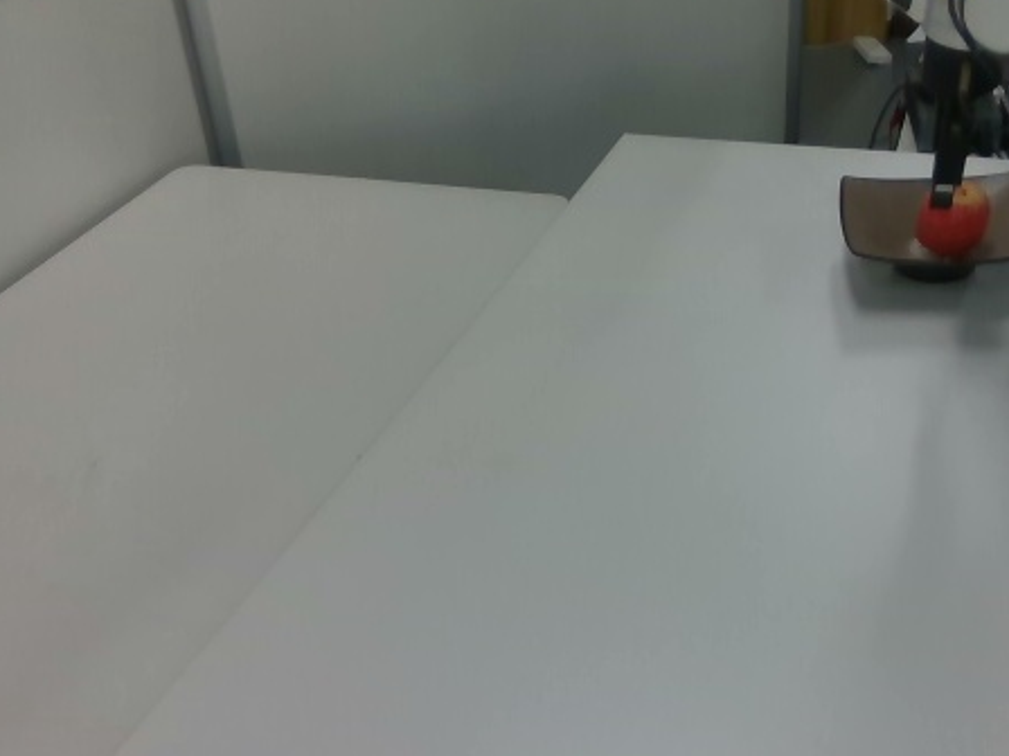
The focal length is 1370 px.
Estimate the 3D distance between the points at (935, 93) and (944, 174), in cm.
7.5
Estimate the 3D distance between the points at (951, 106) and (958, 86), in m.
0.02
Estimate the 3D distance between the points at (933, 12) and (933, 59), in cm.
5.0
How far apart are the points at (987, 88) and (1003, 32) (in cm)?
19.3
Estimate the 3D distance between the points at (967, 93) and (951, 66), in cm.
3.2
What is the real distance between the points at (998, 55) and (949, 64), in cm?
15.2
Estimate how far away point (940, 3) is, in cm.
120.8
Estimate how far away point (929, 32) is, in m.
1.24
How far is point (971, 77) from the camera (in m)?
1.25
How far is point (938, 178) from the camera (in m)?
1.30
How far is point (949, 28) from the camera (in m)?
1.22
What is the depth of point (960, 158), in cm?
128.1
